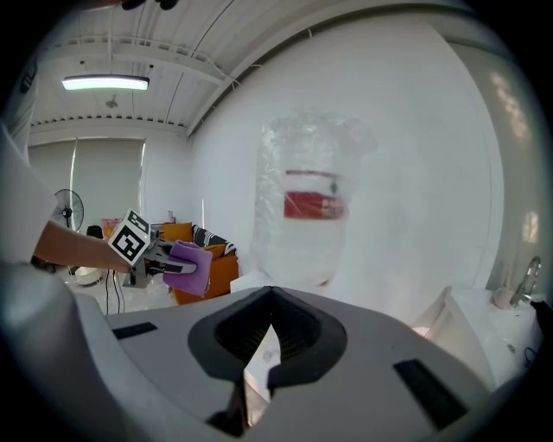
(1) Of the surface at (267, 176) and the surface at (228, 309), which one is farther from the camera? Answer in a sentence.
Solution: The surface at (267, 176) is the farther one.
(2) Taking 53 cm as the threshold, is the surface at (307, 129) beyond it from the camera?
Solution: no
(3) How far does the camera sit from the surface at (387, 236)? Tell me briefly.
Solution: Estimated at 47.5 cm.
(4) Which sits in front relative to the camera, the surface at (278, 268) or the surface at (361, 230)? Tell me briefly.
Solution: the surface at (278, 268)
(5) Camera-to-surface at (298, 255) range? Tell me briefly.
Solution: About 29.0 cm from the camera.
